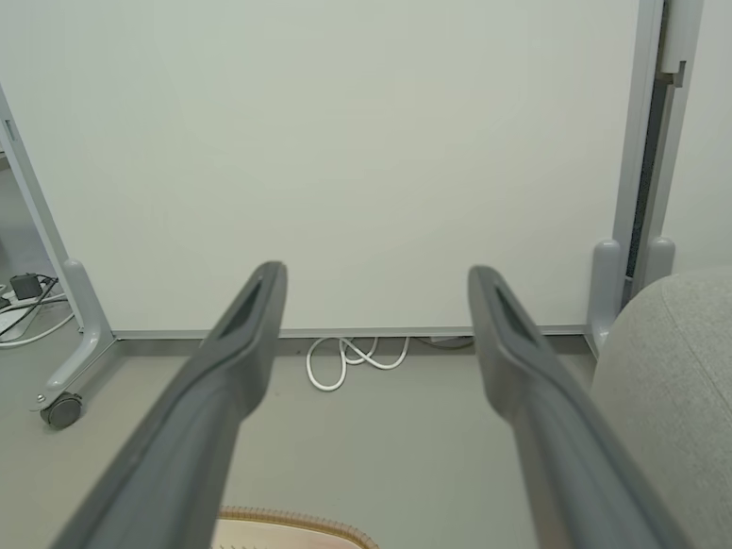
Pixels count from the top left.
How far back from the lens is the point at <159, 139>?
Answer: About 0.738 m
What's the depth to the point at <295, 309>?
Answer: About 0.864 m
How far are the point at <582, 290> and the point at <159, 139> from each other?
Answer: About 0.738 m
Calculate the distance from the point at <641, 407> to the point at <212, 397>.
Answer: About 0.398 m
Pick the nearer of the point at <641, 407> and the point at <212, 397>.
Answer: The point at <212, 397>
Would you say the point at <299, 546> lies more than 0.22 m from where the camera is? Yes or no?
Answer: Yes
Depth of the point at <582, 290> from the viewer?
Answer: About 0.764 m
